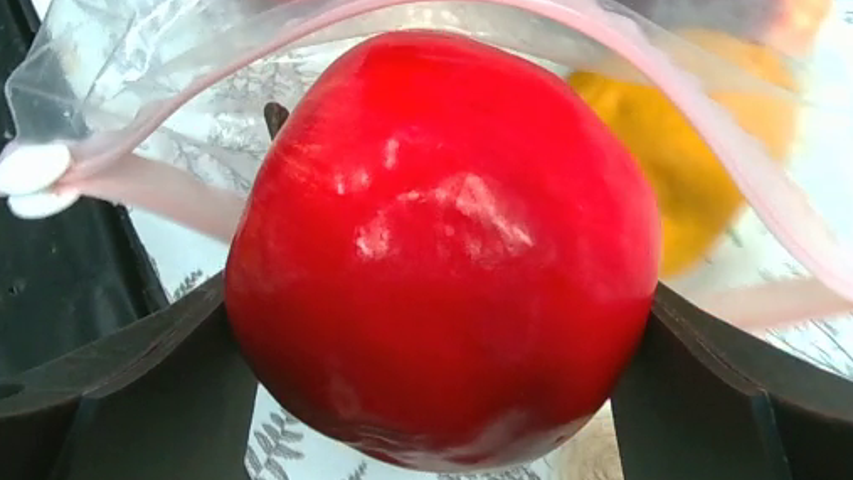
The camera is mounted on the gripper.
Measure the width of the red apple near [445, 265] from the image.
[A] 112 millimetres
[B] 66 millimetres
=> B
